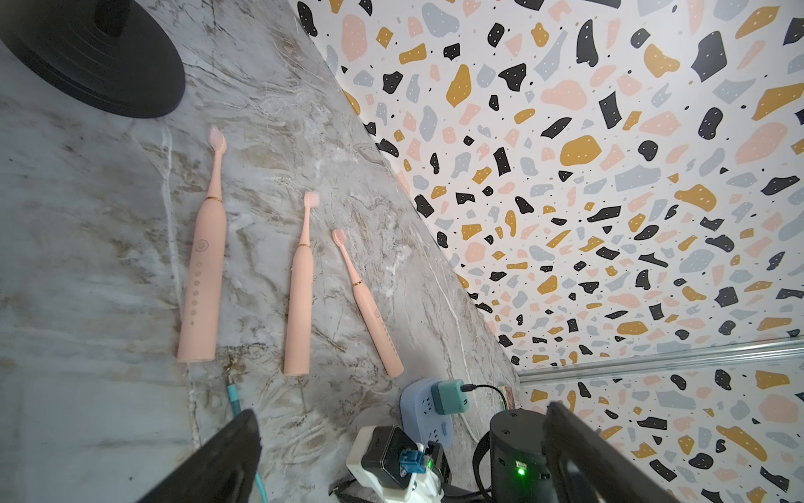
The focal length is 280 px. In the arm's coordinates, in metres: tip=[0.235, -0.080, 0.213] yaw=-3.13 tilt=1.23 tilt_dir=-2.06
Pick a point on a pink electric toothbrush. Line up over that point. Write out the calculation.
Pink electric toothbrush: pixel (300, 308)
Spot straight below the gripper: (167, 425)
Offset right in the image ≈ 0.080 m
Offset up in the image ≈ 0.103 m
Image right, in the arm's axes = (cos(yaw), sin(yaw)) = (cos(-3.13), sin(-3.13)) = (-1.000, -0.012)
Image up, in the arm's axes = (-sin(yaw), cos(yaw)) = (0.012, -1.000)
Move = offset right × image right + offset up × image up = 0.080 × (-1.000, -0.012) + 0.103 × (0.012, -1.000) = (-0.079, -0.104) m
Goal = tip + move = (0.235, -0.080) + (-0.079, -0.104) = (0.156, -0.184) m
Length of the move = √((-0.079)² + (-0.104)²) = 0.131 m
Lined up to begin with (within 0.02 m)? 0.131 ≥ 0.02, so no
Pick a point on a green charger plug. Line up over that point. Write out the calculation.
Green charger plug: pixel (450, 400)
Spot straight below the gripper: (167, 425)
Offset right in the image ≈ 0.324 m
Offset up in the image ≈ 0.031 m
Image right, in the arm's axes = (cos(yaw), sin(yaw)) = (cos(-3.13), sin(-3.13)) = (-1.000, -0.012)
Image up, in the arm's axes = (-sin(yaw), cos(yaw)) = (0.012, -1.000)
Move = offset right × image right + offset up × image up = 0.324 × (-1.000, -0.012) + 0.031 × (0.012, -1.000) = (-0.324, -0.035) m
Goal = tip + move = (0.235, -0.080) + (-0.324, -0.035) = (-0.089, -0.115) m
Length of the move = √((-0.324)² + (-0.035)²) = 0.326 m
Lined up to begin with (within 0.02 m)? 0.326 ≥ 0.02, so no
